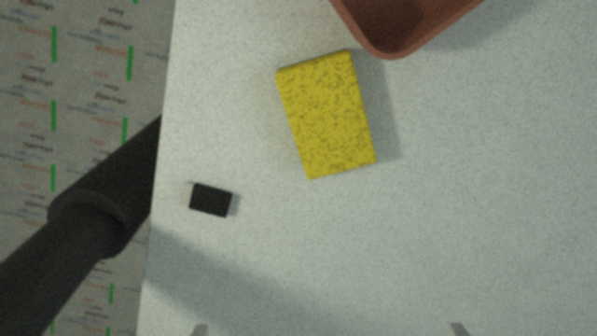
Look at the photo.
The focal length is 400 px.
fingertip distance (the surface at x=292, y=29)	0.298 metres.
fingertip distance (the sponge near x=326, y=114)	0.258 metres.
fingertip distance (the plug near x=205, y=199)	0.313 metres.
